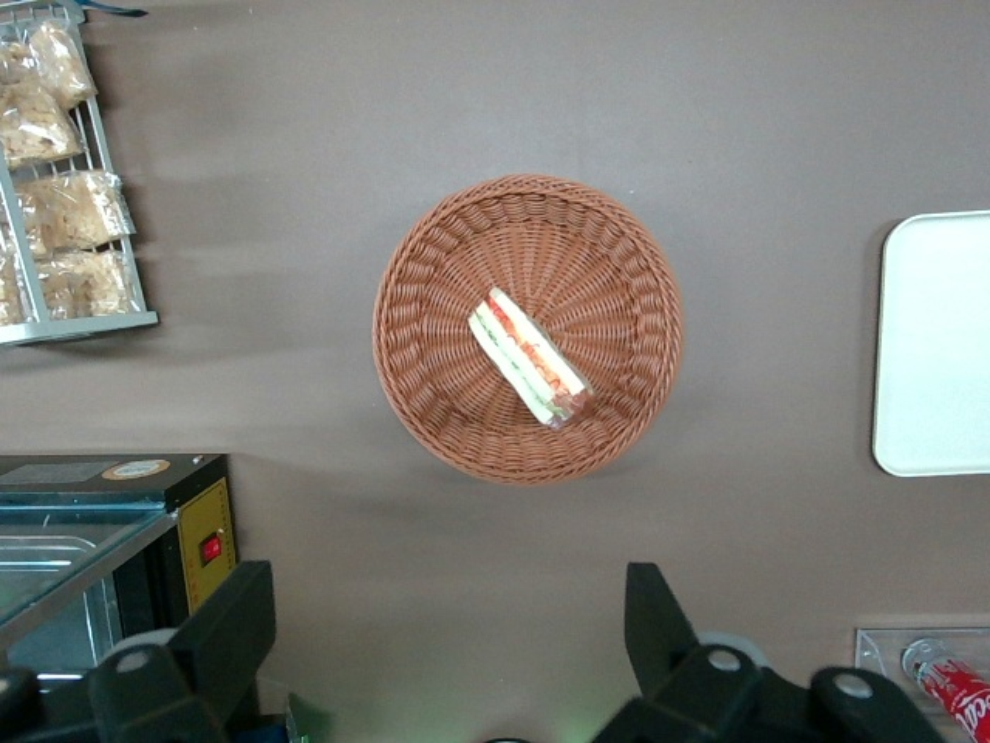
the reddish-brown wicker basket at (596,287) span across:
0.290 m
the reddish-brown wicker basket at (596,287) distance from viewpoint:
0.596 m
